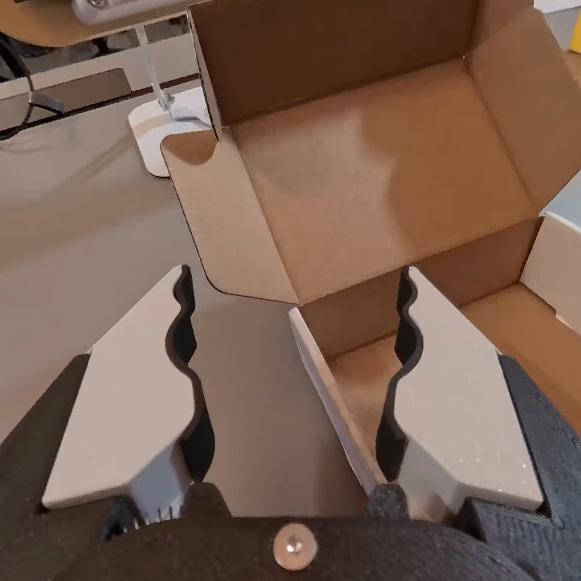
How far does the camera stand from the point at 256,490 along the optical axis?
17.7cm

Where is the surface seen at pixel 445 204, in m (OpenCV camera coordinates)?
(0.084, -0.045, 0.192)

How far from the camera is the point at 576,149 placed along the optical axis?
0.552 feet

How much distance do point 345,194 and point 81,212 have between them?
0.263 m

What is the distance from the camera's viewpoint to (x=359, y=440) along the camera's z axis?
0.430 feet

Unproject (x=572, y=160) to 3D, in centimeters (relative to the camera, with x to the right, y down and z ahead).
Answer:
(13.7, -6.2, 17.1)

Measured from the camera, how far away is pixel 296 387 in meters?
0.207

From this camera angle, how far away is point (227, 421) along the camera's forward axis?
7.87 inches

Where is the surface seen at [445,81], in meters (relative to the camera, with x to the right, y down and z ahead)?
(0.087, -0.116, 0.202)

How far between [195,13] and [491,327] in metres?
0.220

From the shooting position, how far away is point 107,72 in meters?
0.534

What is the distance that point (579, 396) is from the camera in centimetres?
18.3

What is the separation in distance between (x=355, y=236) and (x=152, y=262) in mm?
172

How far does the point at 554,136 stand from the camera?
6.92 inches

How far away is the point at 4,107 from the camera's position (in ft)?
1.632

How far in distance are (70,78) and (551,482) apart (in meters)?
0.680
